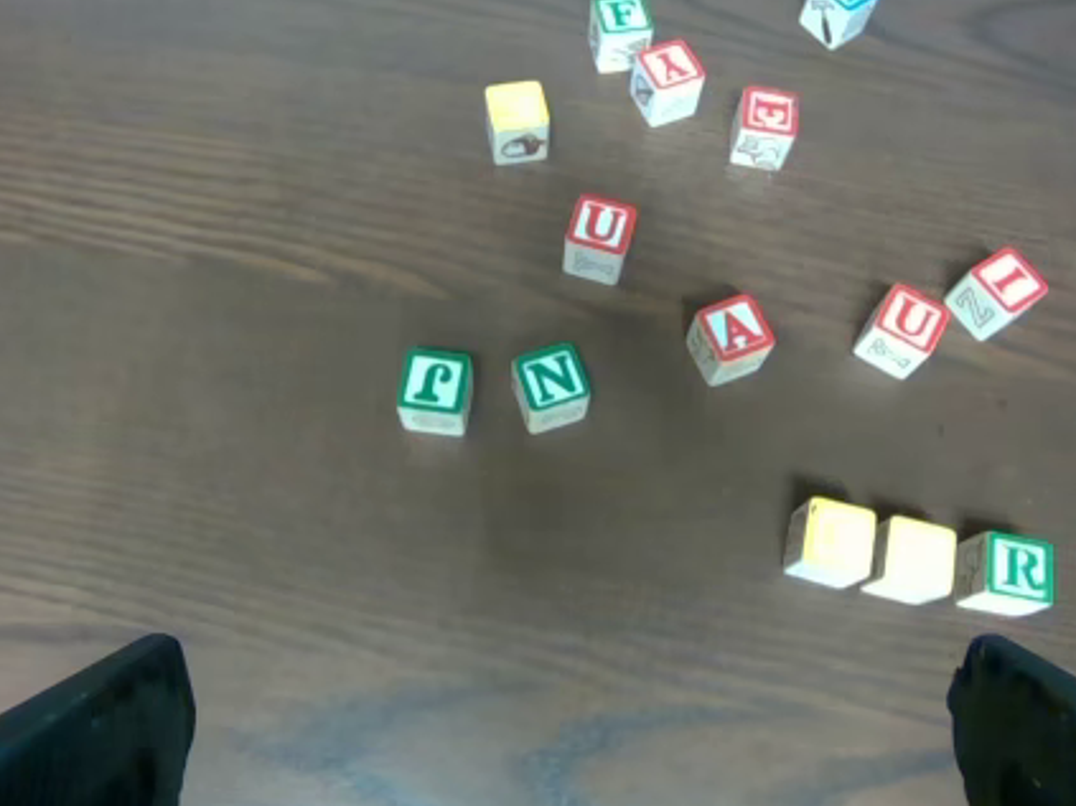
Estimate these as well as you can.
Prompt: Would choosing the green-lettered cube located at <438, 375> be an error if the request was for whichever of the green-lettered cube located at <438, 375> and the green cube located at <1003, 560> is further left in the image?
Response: no

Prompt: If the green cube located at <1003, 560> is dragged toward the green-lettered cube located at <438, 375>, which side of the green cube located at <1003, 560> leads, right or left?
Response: left

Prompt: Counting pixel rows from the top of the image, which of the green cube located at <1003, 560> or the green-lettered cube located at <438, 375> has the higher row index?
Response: the green cube

